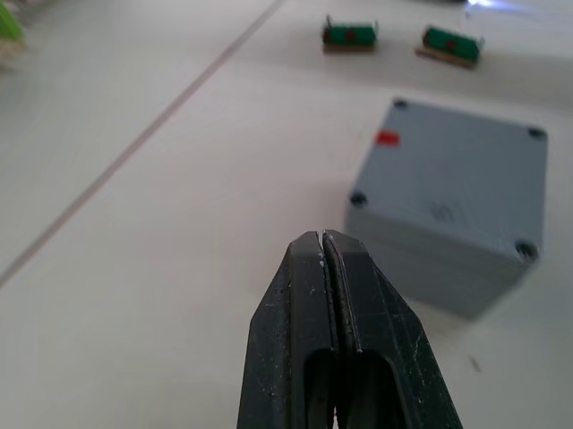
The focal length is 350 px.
(1) Checking: how far is the lid near <451, 165> from my camera right now? In cm, please. Just the number.
Solution: 14.4
(2) Hey, which is nearer the camera, the spot at <82, 222> or the spot at <419, 32>?
Solution: spot at <82, 222>
(3) Nearer to camera: the spot at <21, 248>, or the spot at <476, 138>?
Solution: spot at <476, 138>
(4) Looking at this photo, what's the depth of the spot at <404, 202>? In cm, please. Just the number.
Solution: 13.4
(5) Along the viewing direction, how far away is the spot at <331, 347>? In cm, please. Just the number.
Solution: 5.9
(6) Determine the distance from the lid near <451, 165> to the spot at <476, 138>. In cm, please. Just the number.
Solution: 2.3
(7) the camera and the spot at <405, 152> less than 6 centimeters apart?
Solution: No
(8) Distance from the spot at <405, 152> to the spot at <21, 248>? In cm, please. Just the number.
Solution: 21.6
